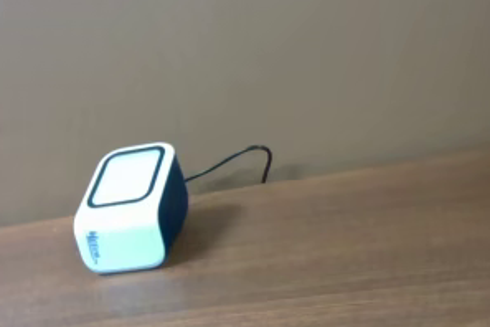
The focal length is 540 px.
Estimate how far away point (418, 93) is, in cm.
59.8
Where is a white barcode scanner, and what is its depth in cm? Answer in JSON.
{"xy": [131, 213], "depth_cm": 50.4}
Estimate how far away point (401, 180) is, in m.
0.582
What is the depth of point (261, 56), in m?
0.592
